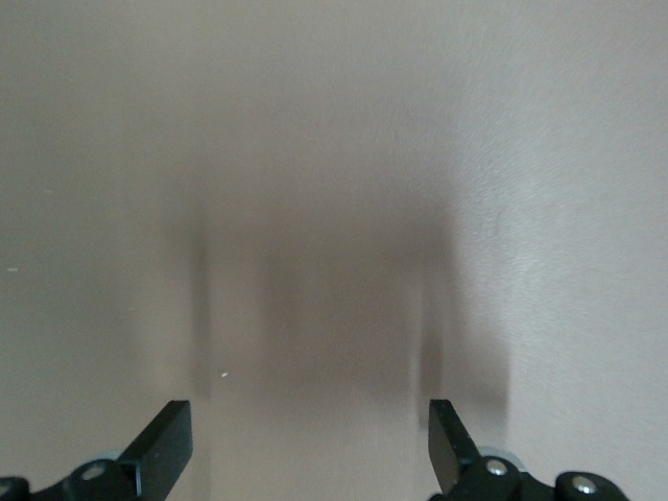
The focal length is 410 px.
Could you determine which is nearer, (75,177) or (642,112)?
(642,112)

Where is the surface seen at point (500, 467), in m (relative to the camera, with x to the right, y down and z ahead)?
(0.041, 0.054, 0.102)

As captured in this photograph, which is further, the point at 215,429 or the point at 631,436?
the point at 215,429

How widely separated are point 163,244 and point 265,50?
87 millimetres

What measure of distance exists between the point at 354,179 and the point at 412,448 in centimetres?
10.5

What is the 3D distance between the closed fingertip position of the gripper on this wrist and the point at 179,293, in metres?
0.072

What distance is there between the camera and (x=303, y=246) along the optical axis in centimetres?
15.5

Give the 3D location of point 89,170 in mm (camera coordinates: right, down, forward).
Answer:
(-105, -36, 169)

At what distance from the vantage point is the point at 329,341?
0.156 meters

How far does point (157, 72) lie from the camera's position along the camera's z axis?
160 millimetres

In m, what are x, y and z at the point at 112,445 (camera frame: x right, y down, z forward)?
(-0.100, 0.084, 0.178)

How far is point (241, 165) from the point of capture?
15.7 cm

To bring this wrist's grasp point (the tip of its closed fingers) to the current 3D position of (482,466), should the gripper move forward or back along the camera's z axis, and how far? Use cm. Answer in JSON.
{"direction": "back", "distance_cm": 6.0}

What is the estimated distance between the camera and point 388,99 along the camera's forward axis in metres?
0.145

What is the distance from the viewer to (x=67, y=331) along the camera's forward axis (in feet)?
0.582

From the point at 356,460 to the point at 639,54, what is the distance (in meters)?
0.174

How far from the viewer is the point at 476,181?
14.2cm

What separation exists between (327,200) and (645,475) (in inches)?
5.82

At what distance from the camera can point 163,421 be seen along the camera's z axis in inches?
5.22

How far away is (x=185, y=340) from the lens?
0.167m

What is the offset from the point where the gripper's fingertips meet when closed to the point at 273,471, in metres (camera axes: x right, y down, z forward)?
(-0.016, 0.026, 0.001)

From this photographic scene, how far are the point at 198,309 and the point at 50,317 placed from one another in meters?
0.072

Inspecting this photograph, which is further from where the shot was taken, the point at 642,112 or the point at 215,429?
the point at 215,429

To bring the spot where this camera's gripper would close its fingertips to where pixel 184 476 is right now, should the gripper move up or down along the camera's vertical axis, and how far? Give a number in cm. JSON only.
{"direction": "down", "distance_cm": 3.3}

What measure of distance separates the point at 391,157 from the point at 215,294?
3.46 inches
